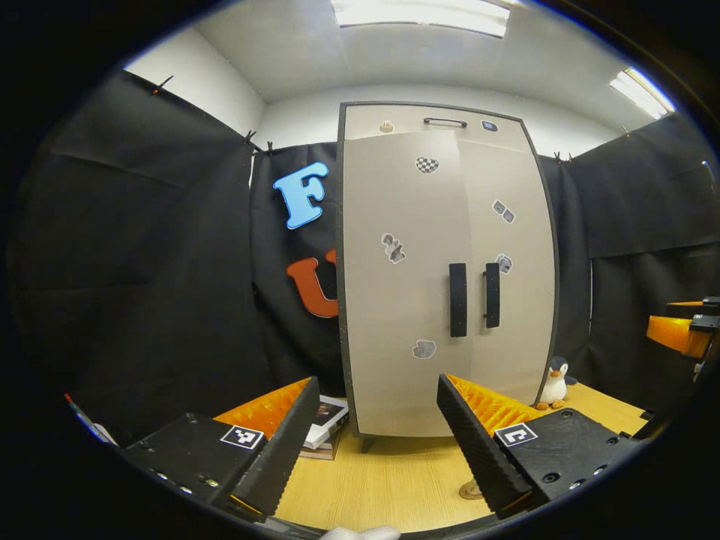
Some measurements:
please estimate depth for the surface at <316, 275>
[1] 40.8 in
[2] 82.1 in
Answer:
1
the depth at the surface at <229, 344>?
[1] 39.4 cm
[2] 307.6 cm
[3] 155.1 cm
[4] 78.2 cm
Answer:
4
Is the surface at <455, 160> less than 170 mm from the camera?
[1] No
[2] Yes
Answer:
1
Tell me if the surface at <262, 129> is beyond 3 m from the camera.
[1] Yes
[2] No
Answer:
2
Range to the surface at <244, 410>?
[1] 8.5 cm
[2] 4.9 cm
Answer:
1
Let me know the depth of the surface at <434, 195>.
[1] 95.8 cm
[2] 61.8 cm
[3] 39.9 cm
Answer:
3
